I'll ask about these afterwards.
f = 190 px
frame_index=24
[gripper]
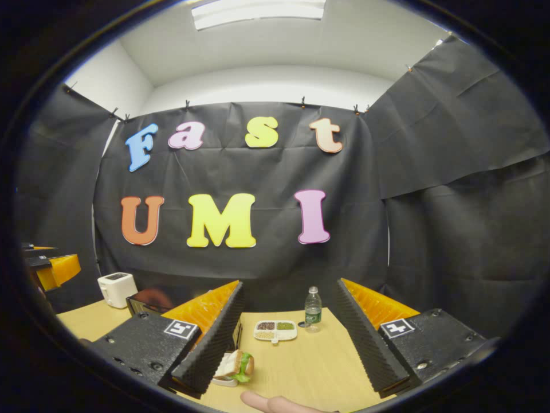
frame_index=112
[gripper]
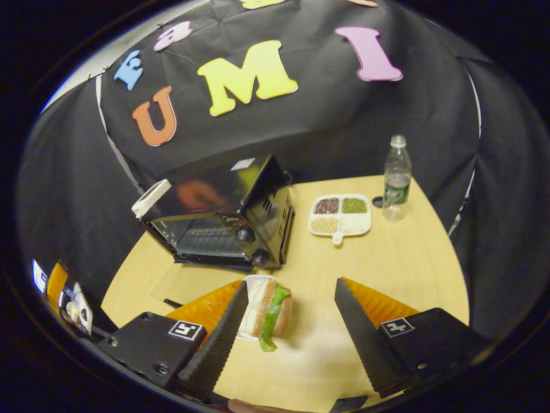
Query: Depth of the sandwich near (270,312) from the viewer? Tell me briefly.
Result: Roughly 21.4 cm from the viewpoint.
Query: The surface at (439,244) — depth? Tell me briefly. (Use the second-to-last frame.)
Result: I'd estimate 53.1 cm.
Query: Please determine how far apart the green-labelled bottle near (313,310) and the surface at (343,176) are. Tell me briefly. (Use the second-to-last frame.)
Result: roughly 80.1 cm
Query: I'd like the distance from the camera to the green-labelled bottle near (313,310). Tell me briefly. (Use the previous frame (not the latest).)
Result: The green-labelled bottle near (313,310) sits about 53.5 cm away.
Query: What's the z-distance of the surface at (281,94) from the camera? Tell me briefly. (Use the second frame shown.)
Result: Somewhere near 53.0 cm.
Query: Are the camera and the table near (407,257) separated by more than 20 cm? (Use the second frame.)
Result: yes
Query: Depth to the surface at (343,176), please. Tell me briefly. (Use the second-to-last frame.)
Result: 99.6 cm.
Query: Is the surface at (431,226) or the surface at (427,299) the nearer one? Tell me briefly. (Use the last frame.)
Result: That would be the surface at (427,299).
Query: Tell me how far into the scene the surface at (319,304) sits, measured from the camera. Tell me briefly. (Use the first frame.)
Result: It's roughly 54.5 cm from the lens.
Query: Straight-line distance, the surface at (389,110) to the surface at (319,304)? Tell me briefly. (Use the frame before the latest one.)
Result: Around 123.5 cm, point to point.
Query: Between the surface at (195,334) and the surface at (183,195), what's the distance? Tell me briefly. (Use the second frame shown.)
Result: It comes to 43.6 cm.
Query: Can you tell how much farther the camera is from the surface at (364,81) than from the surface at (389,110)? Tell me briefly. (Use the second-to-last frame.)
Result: 44.6 cm farther.
